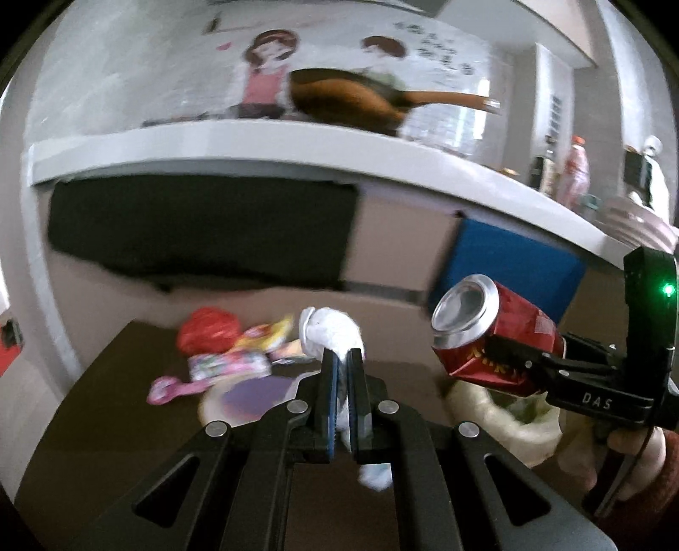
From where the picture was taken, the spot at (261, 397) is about 27.8 centimeters away.
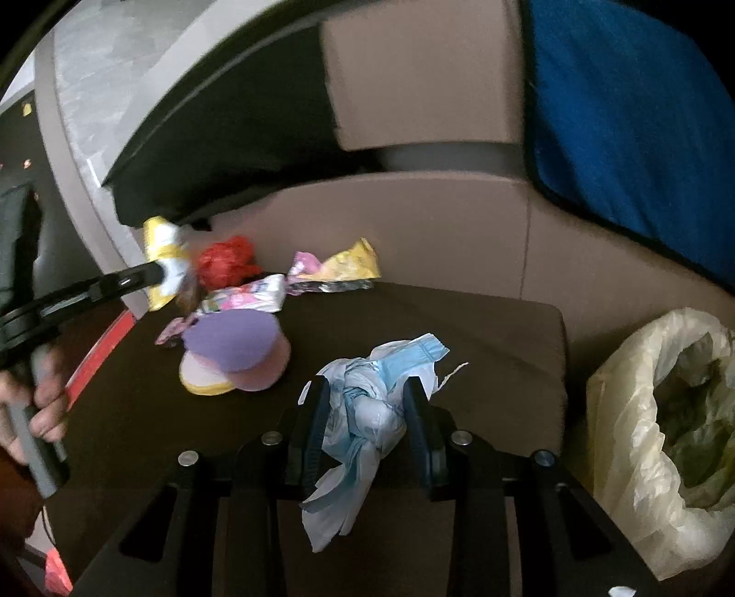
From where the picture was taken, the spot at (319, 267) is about 32.1 centimeters away.
